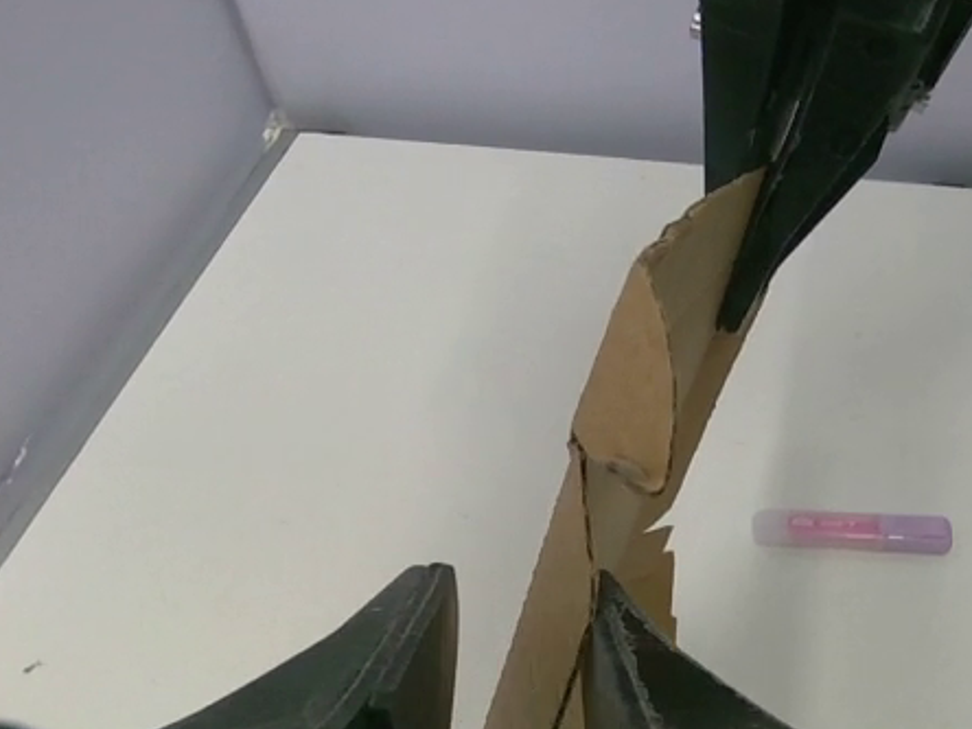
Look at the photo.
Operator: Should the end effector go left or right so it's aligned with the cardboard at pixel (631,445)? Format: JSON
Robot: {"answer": "right"}
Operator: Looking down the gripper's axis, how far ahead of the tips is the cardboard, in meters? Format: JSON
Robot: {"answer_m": 0.010}
